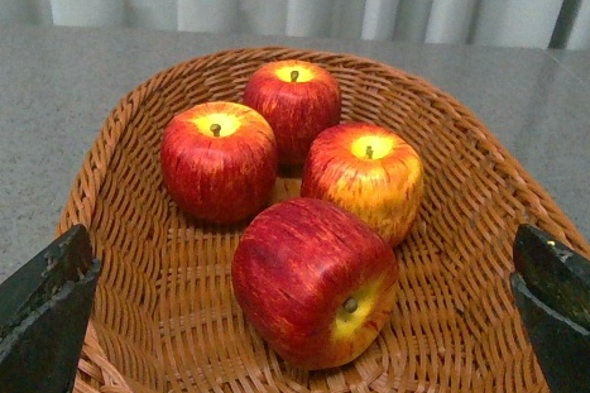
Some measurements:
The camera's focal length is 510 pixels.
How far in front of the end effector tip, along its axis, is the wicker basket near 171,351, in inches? 2.8 in
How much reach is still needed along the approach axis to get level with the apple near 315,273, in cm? 6.4 cm
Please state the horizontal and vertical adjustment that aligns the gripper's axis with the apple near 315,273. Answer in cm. Right: 1.7 cm, down: 7.9 cm
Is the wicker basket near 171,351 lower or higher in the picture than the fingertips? Lower
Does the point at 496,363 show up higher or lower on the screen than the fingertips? Lower
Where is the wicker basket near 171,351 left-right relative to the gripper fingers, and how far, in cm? Left: 4.5 cm
